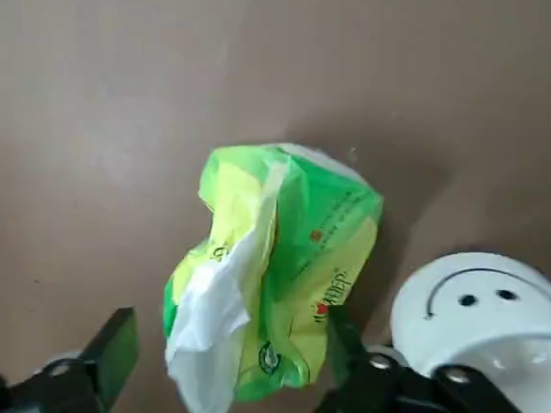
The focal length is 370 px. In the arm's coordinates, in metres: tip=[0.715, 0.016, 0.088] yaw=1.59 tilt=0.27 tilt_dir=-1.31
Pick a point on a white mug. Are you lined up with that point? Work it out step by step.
White mug: pixel (485, 312)
Spot straight below the gripper: (234, 314)
Error right in the image ≈ 0.097 m
Error up in the image ≈ 0.007 m
Image right, in the arm's axes = (cos(yaw), sin(yaw)) = (cos(1.59), sin(1.59)) = (-0.019, 1.000)
Image up, in the arm's axes = (-sin(yaw), cos(yaw)) = (-1.000, -0.019)
Move = error right · image right + error up · image up = 0.097 · (-0.019, 1.000) + 0.007 · (-1.000, -0.019) = (-0.009, 0.097) m
New position = tip + move = (0.715, 0.016) + (-0.009, 0.097) = (0.706, 0.113) m
Length of the move = √((-0.009)² + 0.097²) = 0.097 m
Lined up (within 0.02 m)? 0.097 ≥ 0.02, so no
